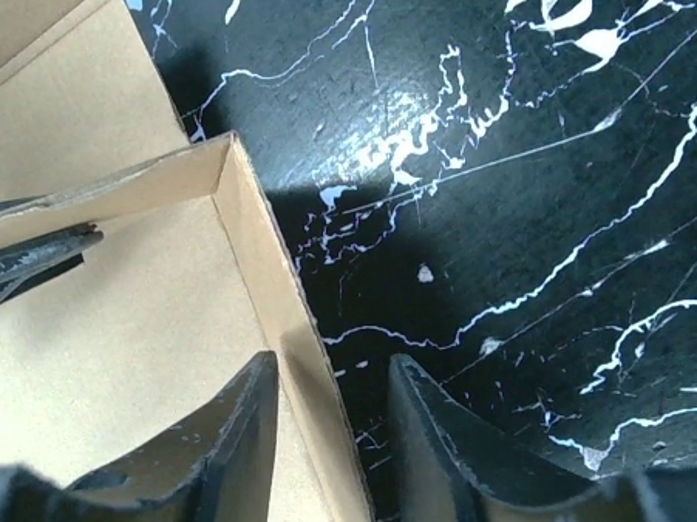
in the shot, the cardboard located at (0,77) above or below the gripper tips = Above
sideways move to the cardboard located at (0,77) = Left 11.8 cm
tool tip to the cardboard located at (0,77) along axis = 11.3 cm
